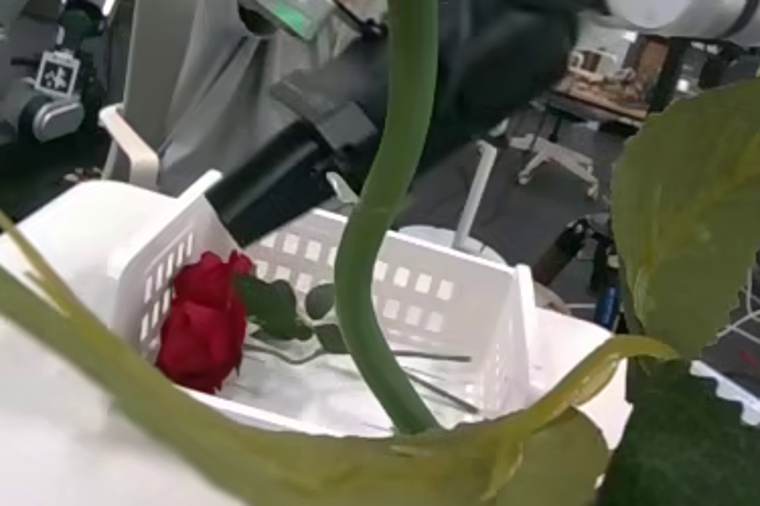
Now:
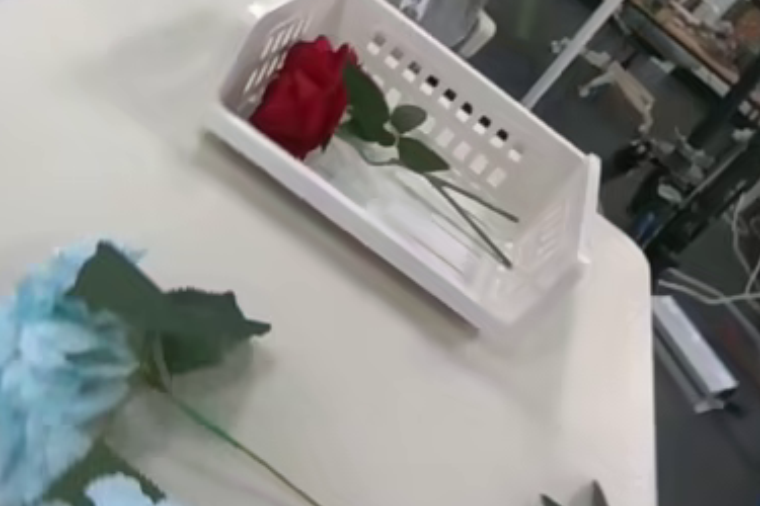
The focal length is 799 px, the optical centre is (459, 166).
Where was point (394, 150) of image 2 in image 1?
[315, 341]
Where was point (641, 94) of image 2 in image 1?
[578, 160]
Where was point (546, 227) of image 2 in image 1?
[497, 358]
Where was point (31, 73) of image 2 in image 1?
out of view
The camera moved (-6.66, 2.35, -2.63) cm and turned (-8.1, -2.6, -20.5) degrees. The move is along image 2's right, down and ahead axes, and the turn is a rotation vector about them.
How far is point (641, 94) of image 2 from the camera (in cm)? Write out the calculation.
In image 1: (578, 160)
Lens distortion: small
Without the rotation = (578, 160) rotated by (8.1, 2.6, 20.5) degrees = (630, 98)
Shift in x = 630 - 641 = -11 px
Pixels from centre = 630 - 459 = 171 px
Depth = (focal length * move right - pixels from centre * move ahead) / shift = (799 * (-6.66) - 171 * (-2.63)) / (-11) = (-5321.34 - (-449.73)) / (-11) = -4871.61 / (-11) = 442.9 cm
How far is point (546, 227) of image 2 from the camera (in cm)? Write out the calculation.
In image 1: (497, 358)
Lens distortion: small
Without the rotation = (497, 358) rotated by (8.1, 2.6, 20.5) degrees = (483, 252)
Shift in x = 483 - 546 = -63 px
Pixels from centre = 483 - 459 = 24 px
Depth = (focal length * move right - pixels from centre * move ahead) / shift = (799 * (-6.66) - 24 * (-2.63)) / (-63) = (-5321.34 - (-63.12)) / (-63) = -5258.22 / (-63) = 83.5 cm
